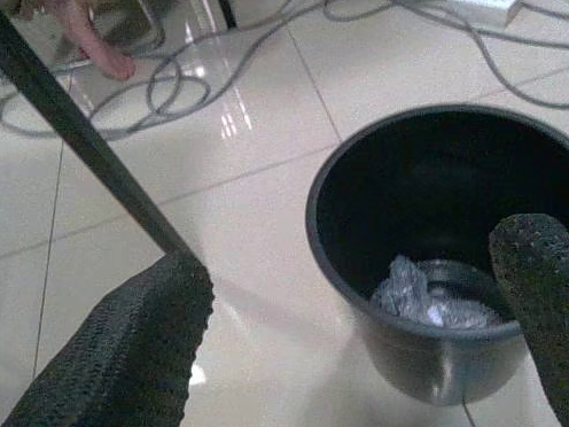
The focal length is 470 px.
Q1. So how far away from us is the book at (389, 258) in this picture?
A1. I can't tell, because I don't see any book.

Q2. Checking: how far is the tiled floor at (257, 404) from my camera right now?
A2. 60.4 cm

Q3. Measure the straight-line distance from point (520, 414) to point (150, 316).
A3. 58.2 cm

